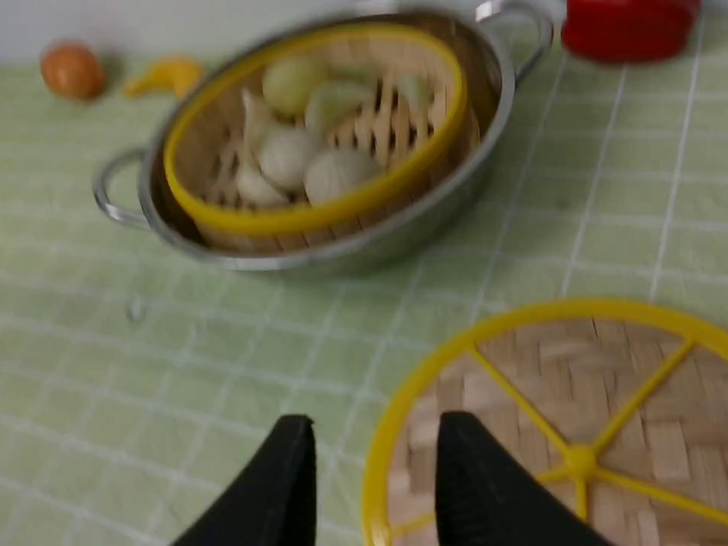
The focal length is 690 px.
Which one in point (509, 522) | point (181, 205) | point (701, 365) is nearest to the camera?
point (509, 522)

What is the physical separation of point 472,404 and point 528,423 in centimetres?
3.0

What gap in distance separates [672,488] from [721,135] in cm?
22.7

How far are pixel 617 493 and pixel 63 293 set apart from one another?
422 millimetres

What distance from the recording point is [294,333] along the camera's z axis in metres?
0.43

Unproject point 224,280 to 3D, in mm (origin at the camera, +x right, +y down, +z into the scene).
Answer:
(-97, 6, 478)

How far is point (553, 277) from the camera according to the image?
15.30 inches

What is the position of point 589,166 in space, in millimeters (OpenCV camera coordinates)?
(139, -66, 429)

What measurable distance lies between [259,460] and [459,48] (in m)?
0.41

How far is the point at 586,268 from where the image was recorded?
38.5 centimetres

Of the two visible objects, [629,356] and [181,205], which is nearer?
[629,356]

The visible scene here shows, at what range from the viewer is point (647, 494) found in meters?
0.28

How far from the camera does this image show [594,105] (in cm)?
46.0

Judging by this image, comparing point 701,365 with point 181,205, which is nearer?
point 701,365

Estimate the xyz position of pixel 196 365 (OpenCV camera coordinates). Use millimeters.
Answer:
(-108, 59, 438)

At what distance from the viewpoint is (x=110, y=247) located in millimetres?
546

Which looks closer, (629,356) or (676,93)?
(629,356)

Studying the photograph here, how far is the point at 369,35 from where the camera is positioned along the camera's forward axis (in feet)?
1.61

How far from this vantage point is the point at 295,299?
0.44 m

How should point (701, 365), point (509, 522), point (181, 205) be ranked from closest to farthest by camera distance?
point (509, 522) < point (701, 365) < point (181, 205)

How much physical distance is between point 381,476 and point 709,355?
16.2 centimetres

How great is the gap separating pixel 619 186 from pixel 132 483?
1.097 feet

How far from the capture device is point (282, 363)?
0.42 m
